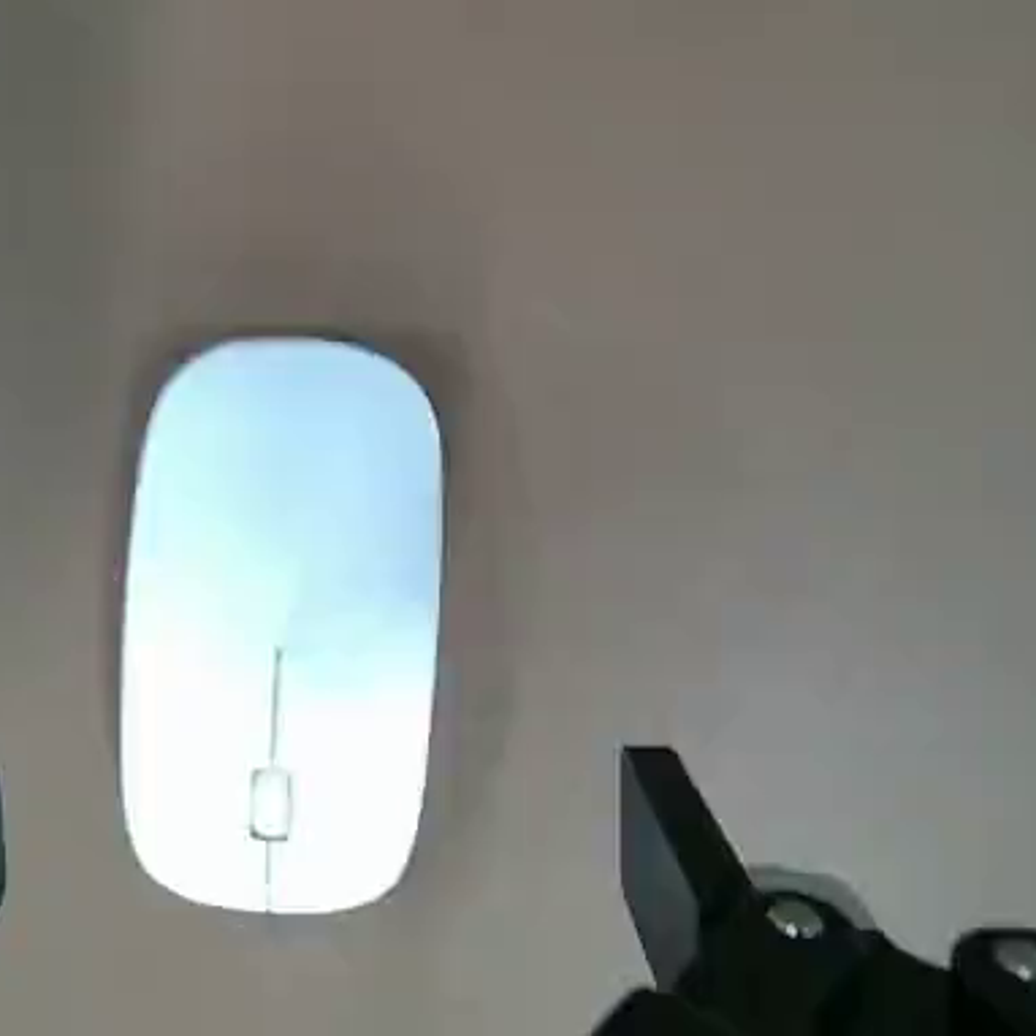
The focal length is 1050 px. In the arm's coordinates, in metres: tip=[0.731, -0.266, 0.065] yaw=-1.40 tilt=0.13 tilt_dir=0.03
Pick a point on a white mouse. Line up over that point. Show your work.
White mouse: at (286, 619)
Going straight down, the gripper lands at: (329, 680)
Offset right in the image ≈ -0.008 m
Offset up in the image ≈ 0.012 m
Image right, in the arm's axes = (cos(yaw), sin(yaw)) = (cos(-1.40), sin(-1.40)) = (0.170, -0.985)
Image up, in the arm's axes = (-sin(yaw), cos(yaw)) = (0.985, 0.170)
Move = offset right × image right + offset up × image up = -0.008 × (0.170, -0.985) + 0.012 × (0.985, 0.170) = (0.010, 0.010) m
New position = tip + move = (0.731, -0.266) + (0.010, 0.010) = (0.741, -0.256) m
Distance to move = √(0.010² + 0.010²) = 0.014 m
Lined up before the move (within 0.02 m)? 0.014 < 0.02, so yes
